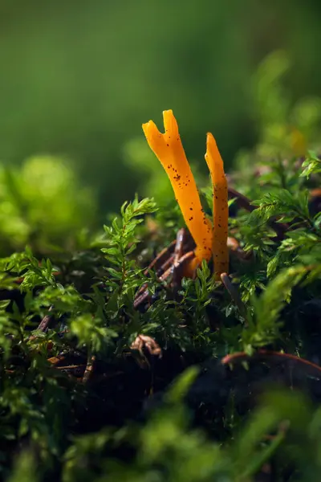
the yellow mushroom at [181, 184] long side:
4 cm.
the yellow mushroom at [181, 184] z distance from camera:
19 cm.
